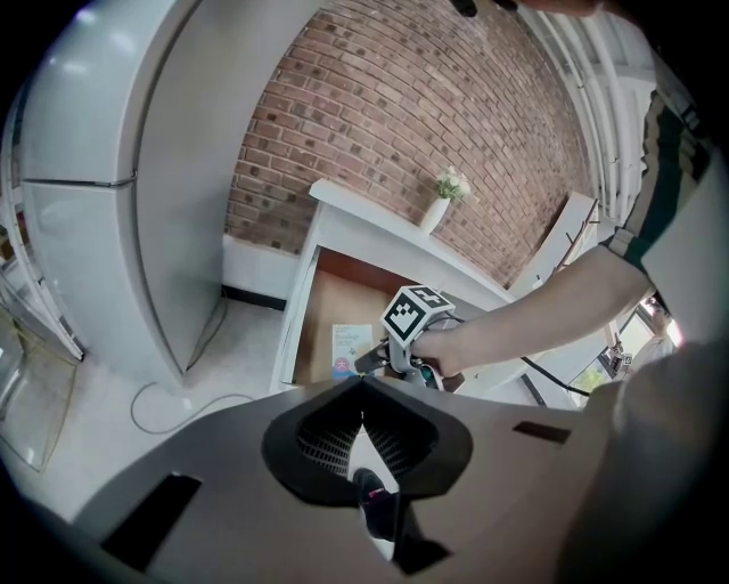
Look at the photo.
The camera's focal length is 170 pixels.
Operator: which one is more distant point (224, 392) or point (332, 298)
Robot: Point (224, 392).
Operator: Please tell me the depth of point (409, 212) as seen from the camera. Measure in cm.
Robot: 82.6 centimetres.
Operator: Determine whether point (265, 315) is positioned farther from the camera than point (435, 278).
Robot: Yes.
Operator: Say the depth of point (334, 314). Measure in cm.
Robot: 40.1 centimetres.
Operator: need distance point (409, 212) to point (336, 313)
Measure in cm.
Robot: 69.3 centimetres.
